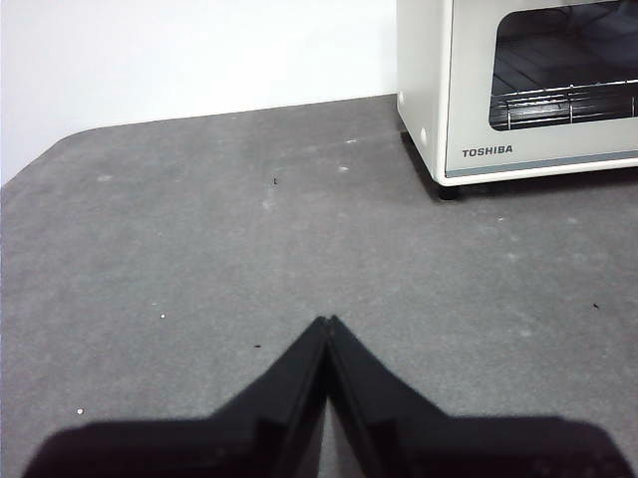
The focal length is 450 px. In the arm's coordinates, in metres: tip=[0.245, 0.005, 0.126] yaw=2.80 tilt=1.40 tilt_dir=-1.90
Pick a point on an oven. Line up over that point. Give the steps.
Oven: pixel (541, 102)
Spot straight below the gripper: below the picture
Error right in the picture ≈ 0.167 m
Error up in the picture ≈ 0.267 m
Picture right, in the arm's axes = (cos(yaw), sin(yaw)) = (cos(2.80), sin(2.80)) = (-0.942, 0.335)
Picture up, in the arm's axes = (-sin(yaw), cos(yaw)) = (-0.335, -0.942)
Move = error right × picture right + error up × picture up = 0.167 × (-0.942, 0.335) + 0.267 × (-0.335, -0.942) = (-0.247, -0.196) m
Goal = tip + move = (0.245, 0.005) + (-0.247, -0.196) = (-0.002, -0.191) m
Distance to move = √((-0.247)² + (-0.196)²) = 0.315 m
Lined up already (within 0.02 m)? 0.315 ≥ 0.02, so no
